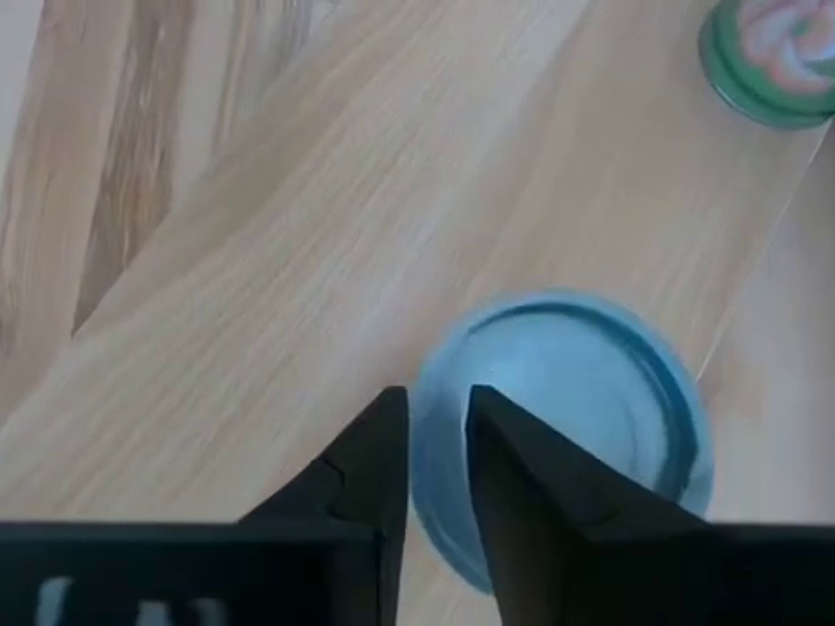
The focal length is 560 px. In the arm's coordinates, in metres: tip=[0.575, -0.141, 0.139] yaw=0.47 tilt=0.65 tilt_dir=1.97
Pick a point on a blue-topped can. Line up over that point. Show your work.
Blue-topped can: pixel (585, 409)
Going straight down, the gripper lands at: (440, 410)
Gap right in the image ~ 0.030 m
Gap up in the image ~ 0.001 m
Image right, in the arm's axes = (cos(yaw), sin(yaw)) = (cos(0.47), sin(0.47)) = (0.892, 0.453)
Image up, in the arm's axes = (-sin(yaw), cos(yaw)) = (-0.453, 0.892)
Move = gap right * image right + gap up * image up = 0.030 * (0.892, 0.453) + 0.001 * (-0.453, 0.892) = (0.026, 0.014) m
Target = tip + move = (0.575, -0.141) + (0.026, 0.014) = (0.601, -0.127) m
Length of the move = sqrt(0.026**2 + 0.014**2) = 0.030 m
Lined up before the move (within 0.02 m)? 0.030 >= 0.02, so no
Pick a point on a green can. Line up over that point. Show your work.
Green can: pixel (783, 49)
Going straight down, the gripper lands at: (440, 410)
Gap right in the image ~ 0.139 m
Gap up in the image ~ 0.140 m
Image right, in the arm's axes = (cos(yaw), sin(yaw)) = (cos(0.47), sin(0.47)) = (0.892, 0.453)
Image up, in the arm's axes = (-sin(yaw), cos(yaw)) = (-0.453, 0.892)
Move = gap right * image right + gap up * image up = 0.139 * (0.892, 0.453) + 0.140 * (-0.453, 0.892) = (0.061, 0.188) m
Target = tip + move = (0.575, -0.141) + (0.061, 0.188) = (0.636, 0.047) m
Length of the move = sqrt(0.061**2 + 0.188**2) = 0.198 m
Lined up before the move (within 0.02 m)? 0.198 >= 0.02, so no
